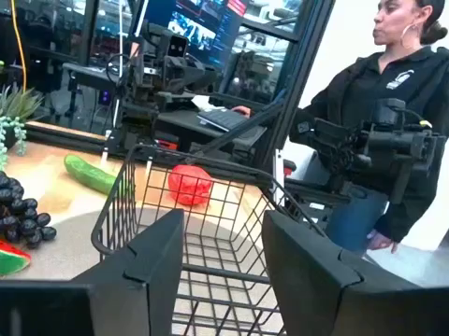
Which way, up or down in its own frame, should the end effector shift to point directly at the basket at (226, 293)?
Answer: Down
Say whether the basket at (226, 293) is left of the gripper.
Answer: No
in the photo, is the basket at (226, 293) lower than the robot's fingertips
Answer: Yes
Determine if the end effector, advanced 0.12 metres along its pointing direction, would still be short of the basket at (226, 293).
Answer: Yes
